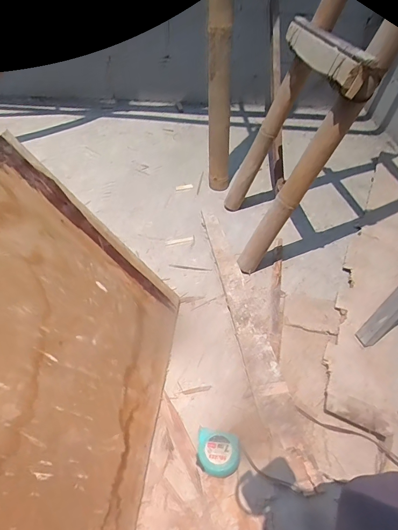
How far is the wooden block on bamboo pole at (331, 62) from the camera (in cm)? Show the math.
Edge pixels: (292, 20), (364, 82)
Actual size ≈ 22.5 cm
Size in pixels = √((364 − 292)² + (82 − 20)²) = 95 px
Focal length ≈ 360 px
Distance = focal length × actual size / size in pixels = 360 × 22.5 / 95 = 85.3 cm
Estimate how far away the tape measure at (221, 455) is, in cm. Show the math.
Edge pixels: (216, 430), (216, 477)
Actual size ≈ 8.6 cm
Size in pixels = 477 − 430 = 47 px
Distance = focal length × actual size / size in pixels = 360 × 8.6 / 47 = 65.9 cm
